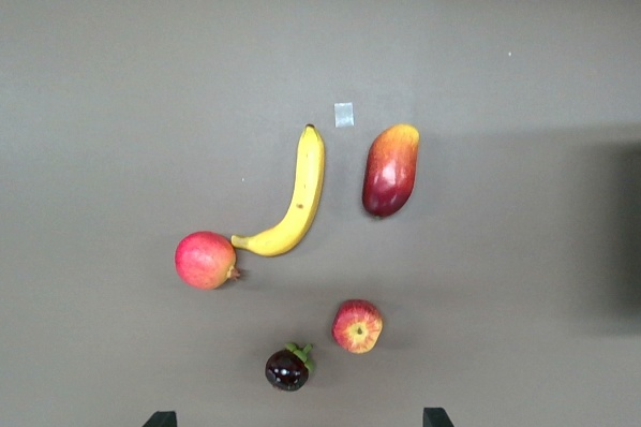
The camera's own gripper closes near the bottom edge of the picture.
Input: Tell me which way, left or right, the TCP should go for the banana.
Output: left
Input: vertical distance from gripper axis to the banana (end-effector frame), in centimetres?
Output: up by 5.6
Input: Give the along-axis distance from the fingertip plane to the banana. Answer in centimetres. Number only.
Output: 39.4
